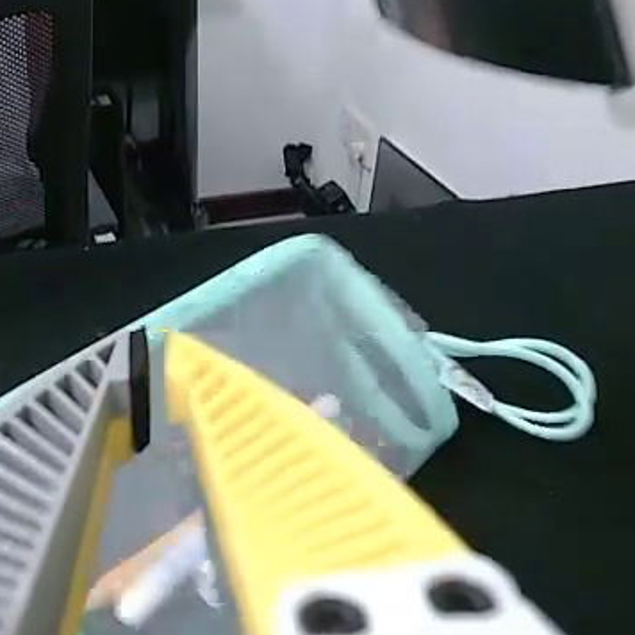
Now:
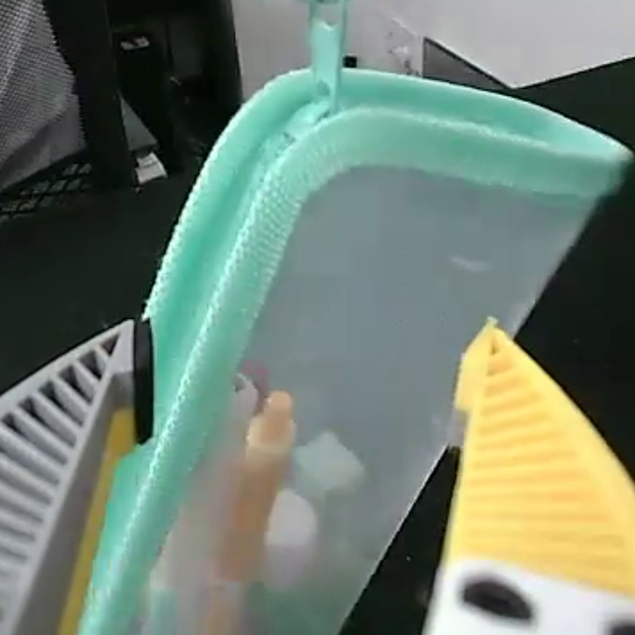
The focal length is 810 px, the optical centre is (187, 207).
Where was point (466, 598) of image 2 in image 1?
on the gripper
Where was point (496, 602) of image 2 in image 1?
on the gripper
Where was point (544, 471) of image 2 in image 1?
on the gripper
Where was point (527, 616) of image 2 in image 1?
on the gripper
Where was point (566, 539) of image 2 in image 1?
on the gripper
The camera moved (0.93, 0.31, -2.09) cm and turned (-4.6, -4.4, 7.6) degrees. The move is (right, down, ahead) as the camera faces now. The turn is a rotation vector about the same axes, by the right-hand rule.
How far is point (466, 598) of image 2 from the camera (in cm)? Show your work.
Same point in image 1: it moves with the camera, so can't triangulate
Depth by eye ≈ 7.6 cm
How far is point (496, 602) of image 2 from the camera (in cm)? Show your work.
Same point in image 1: it moves with the camera, so can't triangulate
Depth by eye ≈ 7.6 cm
